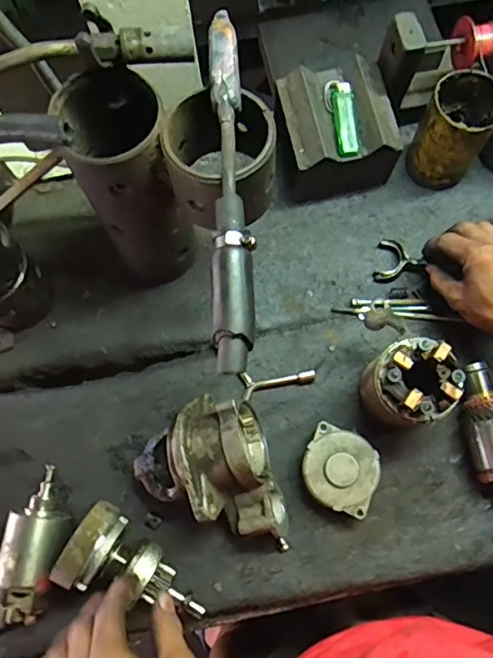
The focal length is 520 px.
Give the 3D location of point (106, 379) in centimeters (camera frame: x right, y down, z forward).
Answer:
(-15.9, 5.8, 59.7)

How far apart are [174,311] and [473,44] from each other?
432 millimetres

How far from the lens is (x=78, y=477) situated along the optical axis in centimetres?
57.2

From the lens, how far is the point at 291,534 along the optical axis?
21.37 inches

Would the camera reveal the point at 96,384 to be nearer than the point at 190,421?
No

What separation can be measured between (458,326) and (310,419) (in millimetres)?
208

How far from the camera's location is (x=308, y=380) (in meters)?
0.573

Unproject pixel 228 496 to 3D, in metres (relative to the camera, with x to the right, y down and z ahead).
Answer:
(-0.017, 0.166, 0.512)

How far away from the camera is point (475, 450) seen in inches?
20.74

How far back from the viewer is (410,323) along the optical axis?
1.959 ft

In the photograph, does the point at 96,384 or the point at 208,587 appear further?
the point at 96,384

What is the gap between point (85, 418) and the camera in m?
0.581

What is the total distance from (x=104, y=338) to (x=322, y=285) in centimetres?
26.1

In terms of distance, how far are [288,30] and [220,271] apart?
2.404ft

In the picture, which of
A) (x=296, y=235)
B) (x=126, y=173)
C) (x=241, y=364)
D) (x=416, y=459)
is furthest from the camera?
(x=296, y=235)

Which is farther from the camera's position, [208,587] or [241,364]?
[208,587]

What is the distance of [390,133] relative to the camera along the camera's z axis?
57.1 centimetres

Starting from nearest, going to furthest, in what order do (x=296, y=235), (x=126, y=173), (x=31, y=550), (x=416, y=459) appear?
1. (x=126, y=173)
2. (x=31, y=550)
3. (x=416, y=459)
4. (x=296, y=235)

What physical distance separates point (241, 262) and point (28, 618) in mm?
406

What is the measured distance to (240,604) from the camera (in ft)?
1.732

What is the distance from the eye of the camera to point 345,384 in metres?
0.586

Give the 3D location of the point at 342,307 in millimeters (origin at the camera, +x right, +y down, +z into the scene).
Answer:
(112, -24, 602)

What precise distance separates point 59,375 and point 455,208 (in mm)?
519
